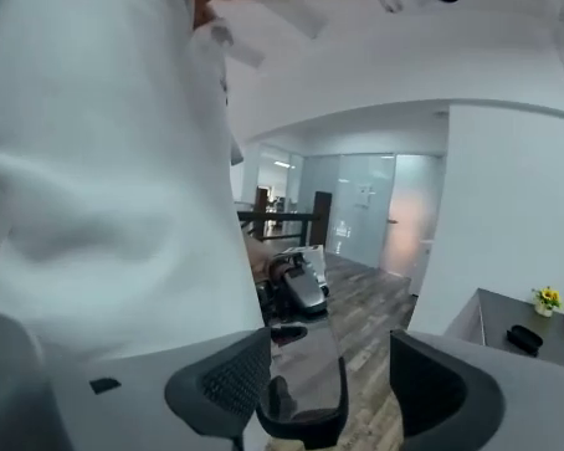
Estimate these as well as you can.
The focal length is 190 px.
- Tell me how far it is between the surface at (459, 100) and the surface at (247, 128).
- 291 cm
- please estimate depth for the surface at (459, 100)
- 84 cm
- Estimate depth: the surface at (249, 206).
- 360 cm
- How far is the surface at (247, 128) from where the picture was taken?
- 302 cm
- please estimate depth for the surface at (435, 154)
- 223 cm
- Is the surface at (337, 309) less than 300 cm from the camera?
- Yes
